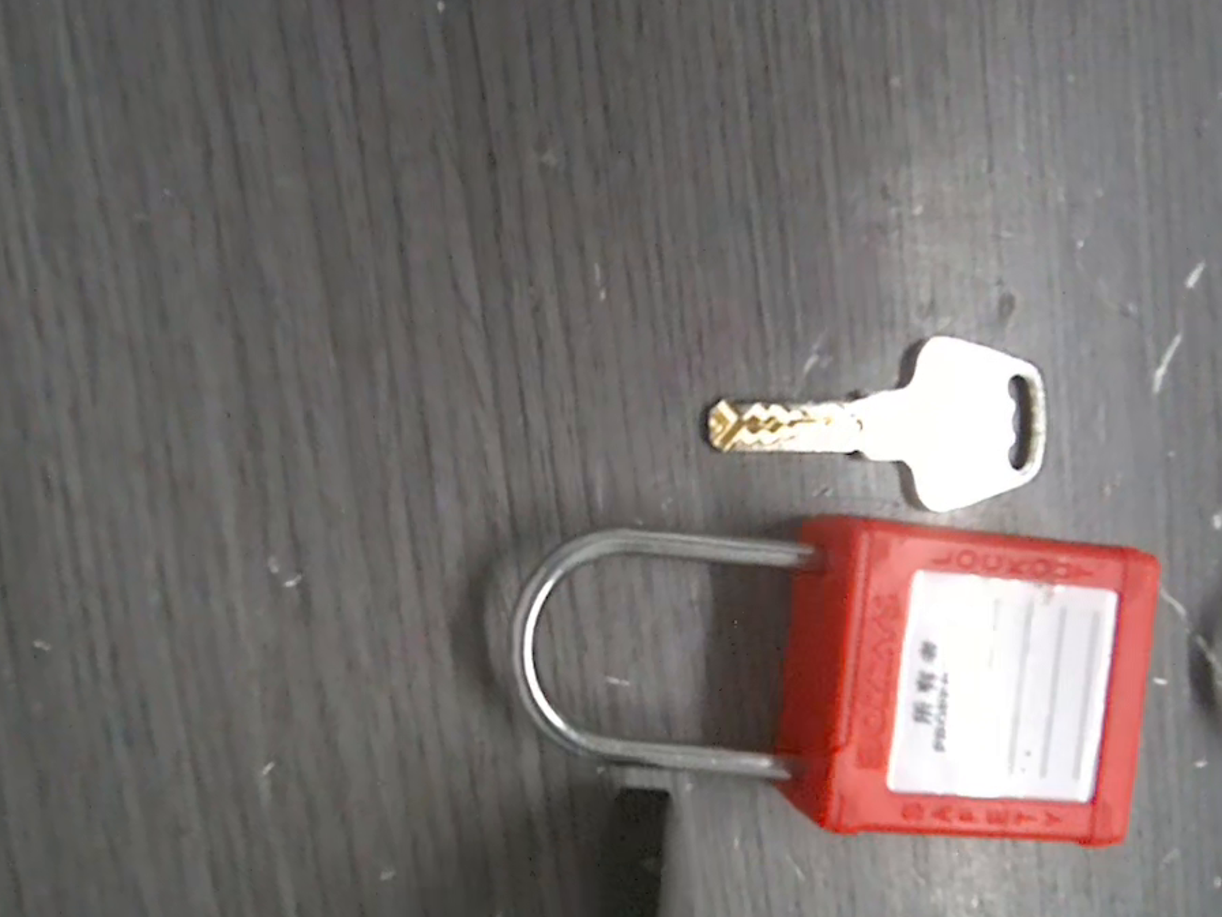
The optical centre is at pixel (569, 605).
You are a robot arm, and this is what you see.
- Relative to the camera, what is the 3D location of the red padlock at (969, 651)? Give three values in cm along the axes x forward, y right, z up.
= (11.9, 4.7, -0.9)
